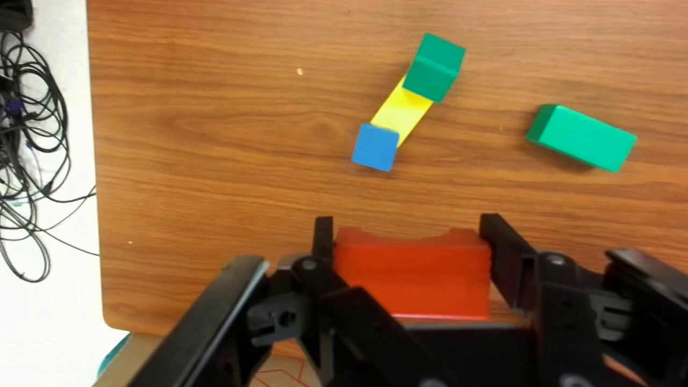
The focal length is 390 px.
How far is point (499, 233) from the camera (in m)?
0.147
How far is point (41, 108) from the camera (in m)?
1.144
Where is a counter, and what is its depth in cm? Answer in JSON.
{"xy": [215, 162], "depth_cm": 34.8}
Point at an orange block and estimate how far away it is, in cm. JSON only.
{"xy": [413, 280], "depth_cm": 15.3}
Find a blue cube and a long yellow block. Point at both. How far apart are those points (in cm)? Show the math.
Blue cube: at (375, 146), depth: about 28.4 cm
Long yellow block: at (400, 114), depth: about 30.8 cm
Gap across the image: about 3.5 cm
Depth gap = 30.8 - 28.4 = 2.4 cm
Total distance = sqrt(gap across the image^2 + depth gap^2) = sqrt(3.5^2 + 2.4^2) = 4.2 cm
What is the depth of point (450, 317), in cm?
15.2
